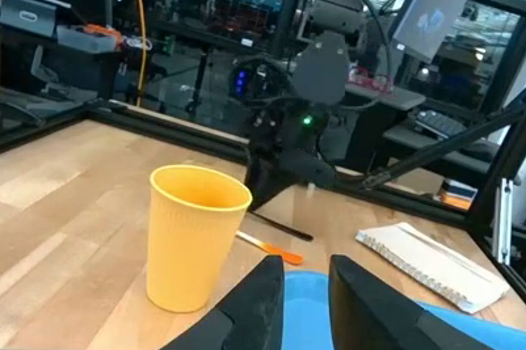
[INFO] the orange-yellow cup at (189,243) length: 5.0 in
[INFO] true width of the orange-yellow cup at (189,243): 2.7 in
[INFO] viewer distance to the orange-yellow cup at (189,243): 13.3 in
